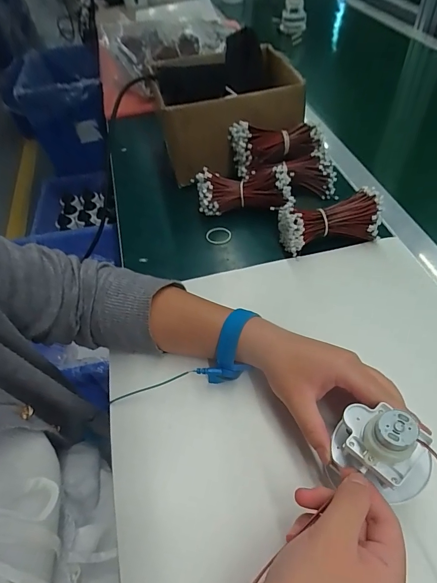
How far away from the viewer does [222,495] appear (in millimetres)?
263

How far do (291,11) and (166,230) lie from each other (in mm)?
903

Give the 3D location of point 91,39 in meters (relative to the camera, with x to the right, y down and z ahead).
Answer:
(-0.497, -0.969, 1.719)

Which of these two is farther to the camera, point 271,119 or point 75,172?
point 75,172

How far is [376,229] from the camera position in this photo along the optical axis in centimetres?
43.3

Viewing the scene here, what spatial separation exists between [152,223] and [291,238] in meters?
0.212

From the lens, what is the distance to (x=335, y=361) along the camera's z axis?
250 millimetres

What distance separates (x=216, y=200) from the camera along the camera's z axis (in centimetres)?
50.9

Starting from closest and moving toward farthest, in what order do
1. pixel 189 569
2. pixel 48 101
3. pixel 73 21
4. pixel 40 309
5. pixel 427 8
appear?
pixel 189 569 < pixel 40 309 < pixel 427 8 < pixel 48 101 < pixel 73 21

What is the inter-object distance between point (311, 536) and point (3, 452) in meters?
0.201

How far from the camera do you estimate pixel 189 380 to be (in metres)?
0.323

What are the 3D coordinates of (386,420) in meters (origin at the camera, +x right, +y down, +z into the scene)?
(0.106, 0.081, 0.191)

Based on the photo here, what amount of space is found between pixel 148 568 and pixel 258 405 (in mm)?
159

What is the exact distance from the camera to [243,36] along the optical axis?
650 mm

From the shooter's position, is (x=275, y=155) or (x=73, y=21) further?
(x=73, y=21)

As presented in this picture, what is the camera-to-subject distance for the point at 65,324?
33.2 cm

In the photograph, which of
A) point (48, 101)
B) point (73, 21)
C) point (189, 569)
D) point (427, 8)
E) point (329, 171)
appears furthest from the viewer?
point (73, 21)

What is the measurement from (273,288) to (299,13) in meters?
0.963

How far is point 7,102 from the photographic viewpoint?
239.8 cm

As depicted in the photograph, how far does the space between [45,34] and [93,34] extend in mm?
238

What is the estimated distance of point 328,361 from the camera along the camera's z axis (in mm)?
252

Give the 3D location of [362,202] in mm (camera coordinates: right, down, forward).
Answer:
(176, -98, 429)

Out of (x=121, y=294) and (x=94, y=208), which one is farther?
(x=94, y=208)
